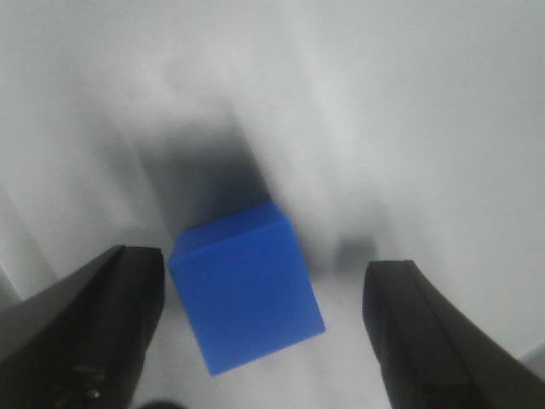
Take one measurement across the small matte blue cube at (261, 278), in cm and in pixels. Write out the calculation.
True size ≈ 3.5 cm
Endpoints: (186, 308), (303, 262)
Size in the image = √((303 - 186)² + (308 - 262)²) = 126 px
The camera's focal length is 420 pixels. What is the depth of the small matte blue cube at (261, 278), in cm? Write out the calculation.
Depth = focal length · true size / size in the image = 420 · 3.5 / 126 = 11.7 cm
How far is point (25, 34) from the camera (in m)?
0.132
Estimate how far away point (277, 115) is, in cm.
14.7
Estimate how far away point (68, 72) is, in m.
0.135
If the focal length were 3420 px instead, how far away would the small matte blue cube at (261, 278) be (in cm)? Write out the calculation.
Depth = focal length · true size / size in the image = 3420 · 3.5 / 126 = 95.0 cm
